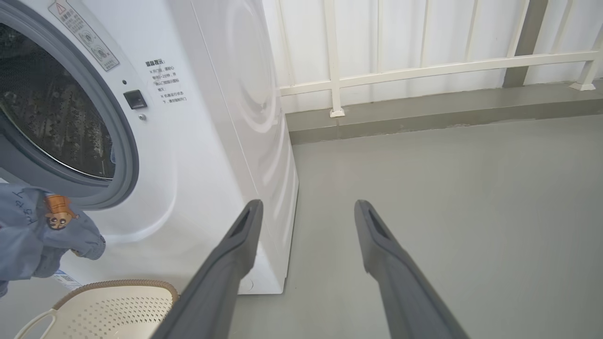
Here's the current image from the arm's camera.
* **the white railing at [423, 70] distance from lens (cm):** 91.5
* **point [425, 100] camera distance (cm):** 103.9
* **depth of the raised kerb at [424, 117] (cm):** 94.0
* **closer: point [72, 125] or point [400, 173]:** point [72, 125]
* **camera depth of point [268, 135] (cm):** 46.2
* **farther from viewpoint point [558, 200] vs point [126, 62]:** point [558, 200]
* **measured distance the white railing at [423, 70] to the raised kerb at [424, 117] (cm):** 18.8
